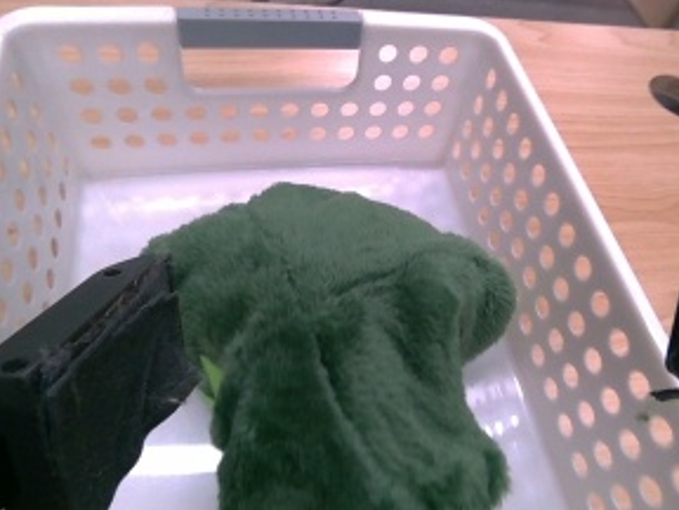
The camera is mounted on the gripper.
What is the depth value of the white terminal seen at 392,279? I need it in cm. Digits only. not in this picture
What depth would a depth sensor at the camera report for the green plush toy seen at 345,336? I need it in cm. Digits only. 15.5
